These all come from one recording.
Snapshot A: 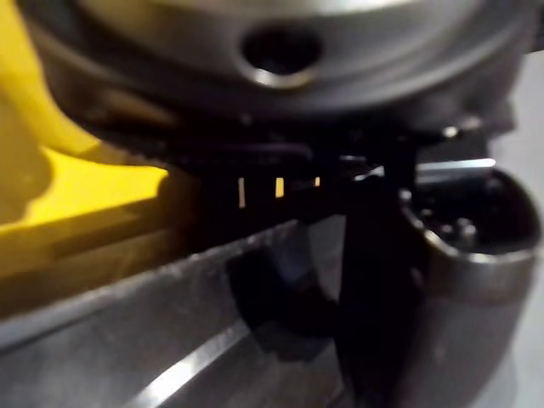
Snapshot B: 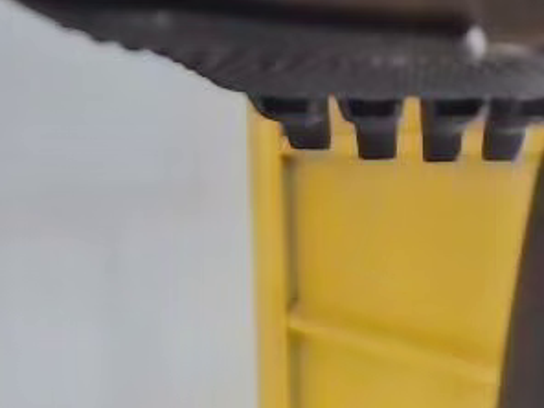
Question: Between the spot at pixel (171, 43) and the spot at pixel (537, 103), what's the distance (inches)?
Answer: Roughly 2.1 inches.

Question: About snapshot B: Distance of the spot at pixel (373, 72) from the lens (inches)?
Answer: Roughly 2.6 inches.

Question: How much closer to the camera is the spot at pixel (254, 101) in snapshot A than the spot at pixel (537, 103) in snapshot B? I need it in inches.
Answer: 1.4 inches.

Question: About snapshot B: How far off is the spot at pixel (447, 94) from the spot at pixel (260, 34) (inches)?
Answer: Roughly 1.3 inches.

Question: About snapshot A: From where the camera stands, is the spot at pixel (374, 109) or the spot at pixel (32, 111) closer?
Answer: The spot at pixel (374, 109).

